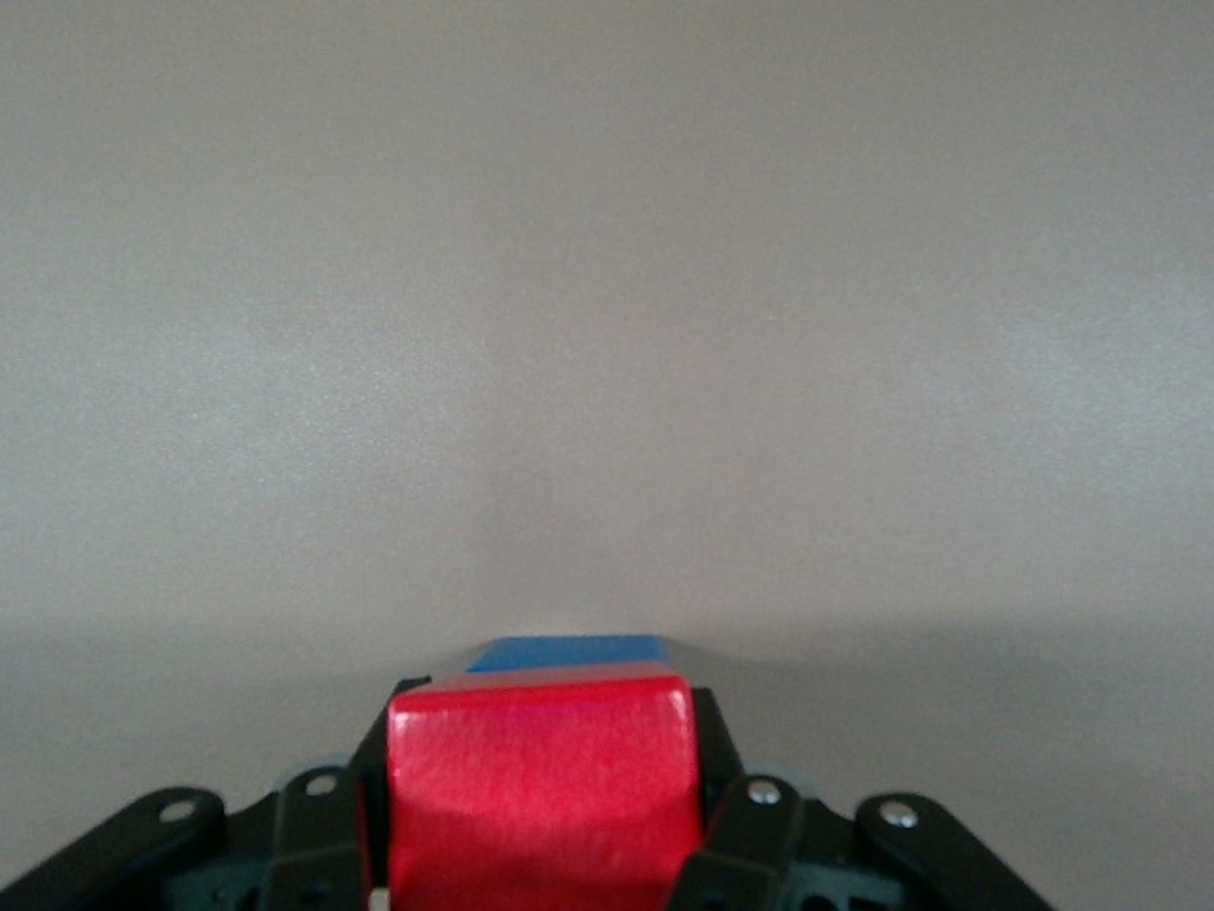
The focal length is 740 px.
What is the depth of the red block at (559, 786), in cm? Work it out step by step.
Physical size ≈ 5.0 cm
Edge pixels: (391, 786), (697, 786)
Size in the image = 697 - 391 = 306 px
Depth = focal length * physical size / size in the image = 740 * 5.0 / 306 = 12.1 cm
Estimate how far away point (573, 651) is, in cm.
19.4
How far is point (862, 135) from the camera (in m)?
0.222
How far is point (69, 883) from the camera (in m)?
0.093
